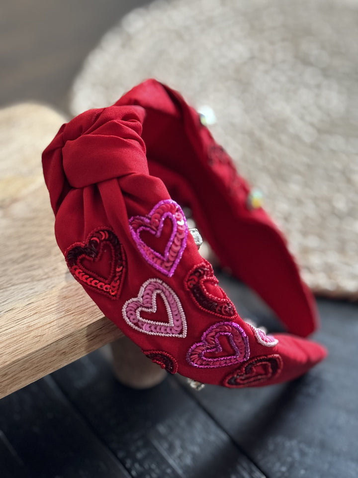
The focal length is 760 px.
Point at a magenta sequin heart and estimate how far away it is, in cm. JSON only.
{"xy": [157, 230], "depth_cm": 31.1}
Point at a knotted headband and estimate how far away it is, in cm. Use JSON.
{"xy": [159, 251], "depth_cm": 31.2}
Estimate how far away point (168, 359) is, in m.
0.33
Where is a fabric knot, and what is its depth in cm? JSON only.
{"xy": [95, 150], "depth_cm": 32.2}
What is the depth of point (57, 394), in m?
0.43
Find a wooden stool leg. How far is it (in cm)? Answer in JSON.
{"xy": [134, 365], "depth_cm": 42.0}
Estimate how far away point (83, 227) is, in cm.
32.5
